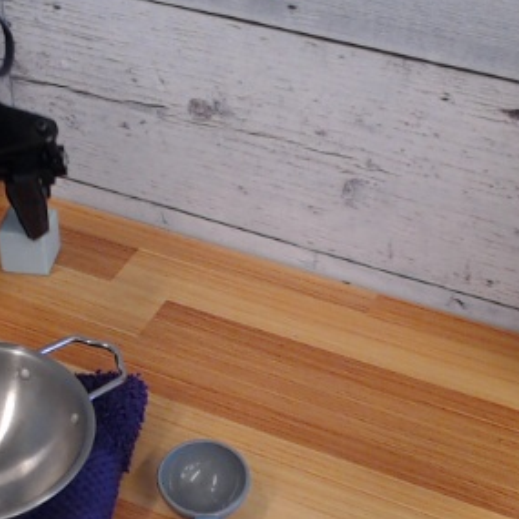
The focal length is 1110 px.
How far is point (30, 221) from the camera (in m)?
0.514
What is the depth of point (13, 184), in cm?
48.5
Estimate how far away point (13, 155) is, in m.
0.483
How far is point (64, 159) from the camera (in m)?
0.491
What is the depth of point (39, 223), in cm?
51.5
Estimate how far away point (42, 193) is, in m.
0.494
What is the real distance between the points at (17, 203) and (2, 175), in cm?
1.3
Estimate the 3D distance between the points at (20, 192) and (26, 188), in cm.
0.4
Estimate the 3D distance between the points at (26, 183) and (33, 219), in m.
0.030
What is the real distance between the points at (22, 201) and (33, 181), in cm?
1.6
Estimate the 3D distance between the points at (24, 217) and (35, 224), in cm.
0.8
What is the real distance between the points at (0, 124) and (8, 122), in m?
0.003
